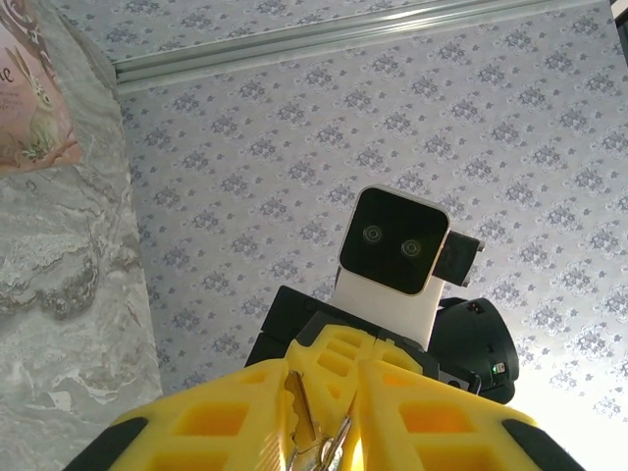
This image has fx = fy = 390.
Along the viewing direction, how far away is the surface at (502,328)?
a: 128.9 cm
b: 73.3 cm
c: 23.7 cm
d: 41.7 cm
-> c
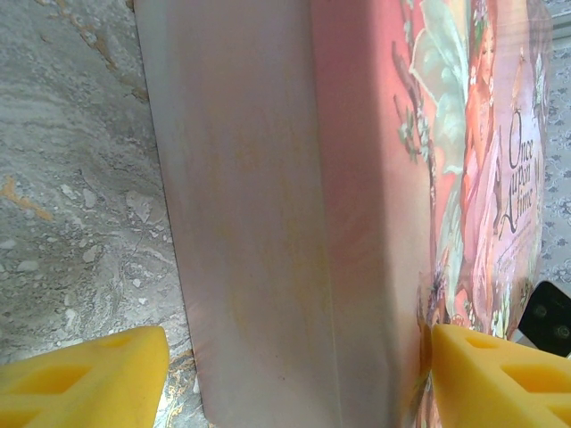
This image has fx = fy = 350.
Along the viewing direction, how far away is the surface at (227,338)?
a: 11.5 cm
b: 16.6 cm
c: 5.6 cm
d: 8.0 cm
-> a
